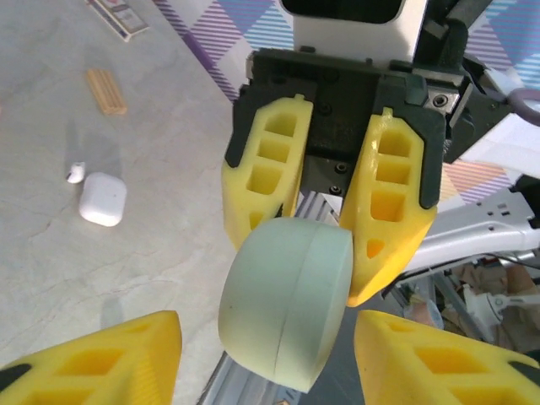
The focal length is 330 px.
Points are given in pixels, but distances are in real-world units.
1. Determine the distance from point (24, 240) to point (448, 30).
Approx. 36.4 centimetres
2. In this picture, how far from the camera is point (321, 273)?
Approx. 8.2 centimetres
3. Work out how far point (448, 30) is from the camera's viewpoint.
Approx. 18.0 centimetres
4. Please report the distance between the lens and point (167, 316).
Approx. 8.2 centimetres
